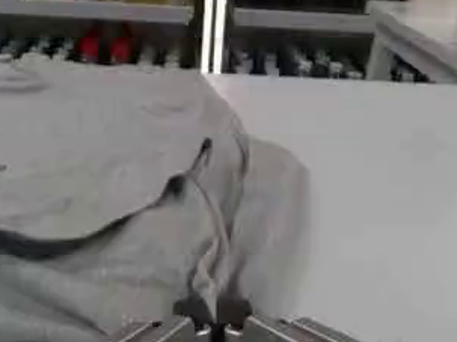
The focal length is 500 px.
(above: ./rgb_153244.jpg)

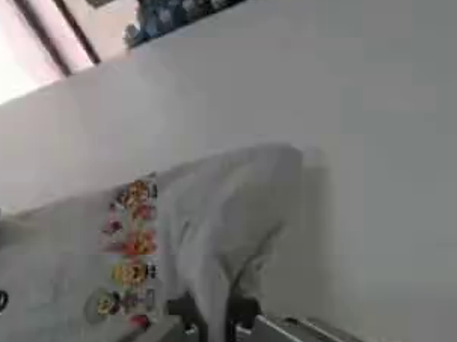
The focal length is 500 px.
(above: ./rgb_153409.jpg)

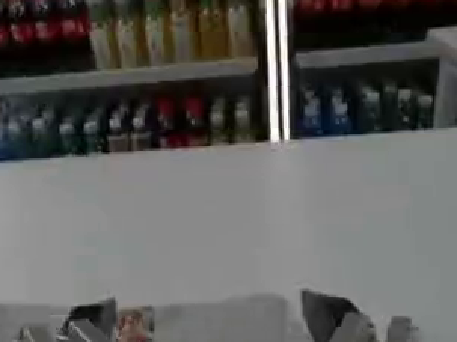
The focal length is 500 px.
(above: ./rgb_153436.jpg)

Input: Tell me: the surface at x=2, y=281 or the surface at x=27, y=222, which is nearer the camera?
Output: The surface at x=2, y=281
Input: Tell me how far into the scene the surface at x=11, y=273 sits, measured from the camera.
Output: About 38.9 cm
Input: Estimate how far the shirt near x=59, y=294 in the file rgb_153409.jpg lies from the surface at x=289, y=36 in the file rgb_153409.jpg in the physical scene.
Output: About 28.1 cm
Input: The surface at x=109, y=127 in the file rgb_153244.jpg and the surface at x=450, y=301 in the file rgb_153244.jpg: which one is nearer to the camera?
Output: The surface at x=450, y=301 in the file rgb_153244.jpg
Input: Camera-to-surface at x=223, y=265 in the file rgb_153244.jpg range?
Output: About 24.8 cm
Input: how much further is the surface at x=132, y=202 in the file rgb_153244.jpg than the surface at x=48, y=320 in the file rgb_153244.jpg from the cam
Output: About 7.2 cm
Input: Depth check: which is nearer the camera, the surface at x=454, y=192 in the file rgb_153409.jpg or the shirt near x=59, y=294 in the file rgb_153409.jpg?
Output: The surface at x=454, y=192 in the file rgb_153409.jpg
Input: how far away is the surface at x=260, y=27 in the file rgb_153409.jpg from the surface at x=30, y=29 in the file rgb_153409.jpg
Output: About 195.4 cm
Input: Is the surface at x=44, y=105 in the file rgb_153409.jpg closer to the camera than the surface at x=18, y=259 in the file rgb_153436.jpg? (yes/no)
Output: No
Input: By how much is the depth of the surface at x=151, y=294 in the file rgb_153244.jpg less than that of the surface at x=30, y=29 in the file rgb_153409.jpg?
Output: 192.9 cm
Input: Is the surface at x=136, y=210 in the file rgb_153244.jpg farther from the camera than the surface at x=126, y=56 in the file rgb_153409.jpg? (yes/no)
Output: No
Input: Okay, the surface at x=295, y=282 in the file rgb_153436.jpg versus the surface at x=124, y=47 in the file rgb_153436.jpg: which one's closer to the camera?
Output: The surface at x=295, y=282 in the file rgb_153436.jpg
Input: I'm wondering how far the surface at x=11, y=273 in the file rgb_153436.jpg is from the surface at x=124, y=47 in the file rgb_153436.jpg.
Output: About 100.9 cm
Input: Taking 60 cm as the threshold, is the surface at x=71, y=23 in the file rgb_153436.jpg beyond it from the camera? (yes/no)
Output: Yes
